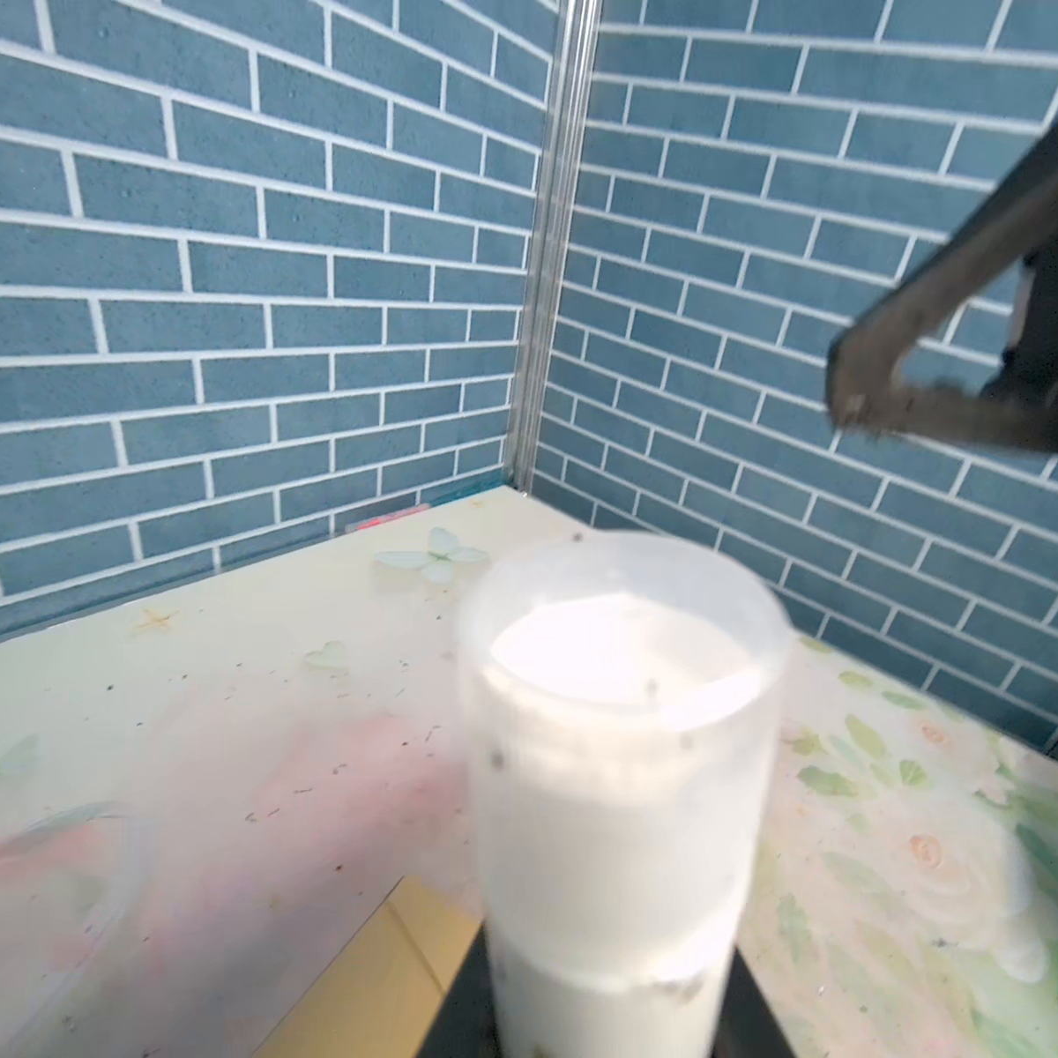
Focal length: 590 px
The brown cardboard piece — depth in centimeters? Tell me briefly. The distance between the lens and the brown cardboard piece is 29.0 cm.
